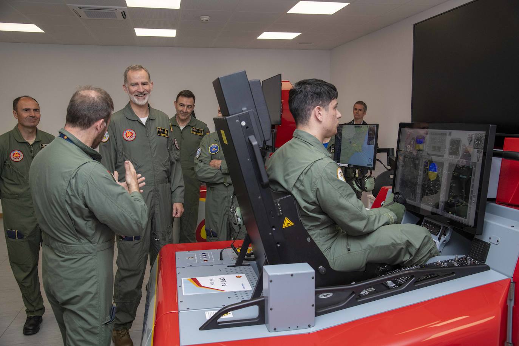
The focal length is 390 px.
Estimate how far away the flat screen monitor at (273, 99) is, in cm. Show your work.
Edge pixels: (272, 76), (272, 125)
True size ≈ 33.0 cm
Apparent size = 125 − 76 = 49 px
Depth = focal length × true size / apparent size = 390 × 33.0 / 49 = 262.7 cm
